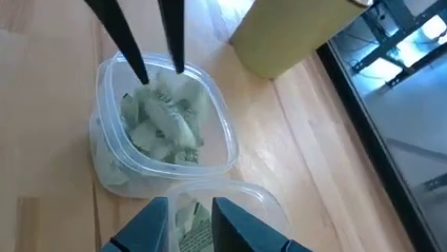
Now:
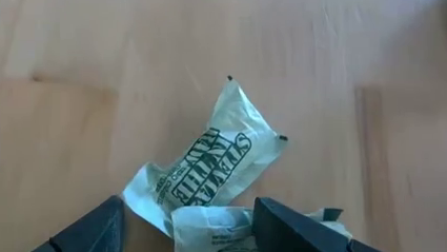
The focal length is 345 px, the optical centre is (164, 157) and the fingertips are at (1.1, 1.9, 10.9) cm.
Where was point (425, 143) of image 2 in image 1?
[62, 233]
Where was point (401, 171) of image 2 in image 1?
[43, 250]
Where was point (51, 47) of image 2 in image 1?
out of view
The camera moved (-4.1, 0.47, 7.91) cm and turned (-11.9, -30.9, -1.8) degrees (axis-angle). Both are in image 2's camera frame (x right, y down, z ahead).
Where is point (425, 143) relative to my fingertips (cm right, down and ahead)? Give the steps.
Match in image 1: (62, 233)
Lens distortion: small
Without the rotation = (62, 233) rotated by (11.9, 30.9, 1.8) degrees = (252, 158)
Parallax in x = 252 - 425 = -173 px
Pixels from centre = 252 - 164 = 88 px
Depth = (focal length × move right - pixels from centre × move ahead) / parallax = (345 × (-4.1) - 88 × 7.91) / (-173) = (-1414.5 - 696.08) / (-173) = -2110.58 / (-173) = 12.2 cm
Right of the camera ≈ 9.4 cm
Down from the camera ≈ -0.5 cm
Offset = (right, down, depth) - fingertips = (9.4, -0.5, 12.2) - (1.1, 1.9, 10.9) = (8.3, -2.4, 1.3) cm
Would the fingertips close on that exact spot? no
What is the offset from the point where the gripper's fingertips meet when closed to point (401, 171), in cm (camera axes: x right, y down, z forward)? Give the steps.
Match in image 1: (43, 250)
Lens distortion: small
Without the rotation = (43, 250) rotated by (11.9, 30.9, 1.8) degrees = (234, 172)
Parallax in x = 234 - 401 = -167 px
Pixels from centre = 234 - 164 = 70 px
Depth = (focal length × move right - pixels from centre × move ahead) / parallax = (345 × (-4.1) - 70 × 7.91) / (-167) = (-1414.5 - 553.7) / (-167) = -1968.2 / (-167) = 11.8 cm
Right of the camera = (x - centre x) × depth / focal length = (401 - 164) × 11.8 / 345 = 8.1 cm
Down from the camera = (y - centre y) × depth / focal length = (171 - 157) × 11.8 / 345 = 0.5 cm
Offset = (right, down, depth) - fingertips = (8.1, 0.5, 11.8) - (1.1, 1.9, 10.9) = (7.0, -1.4, 0.9) cm
Would the fingertips close on that exact spot? no
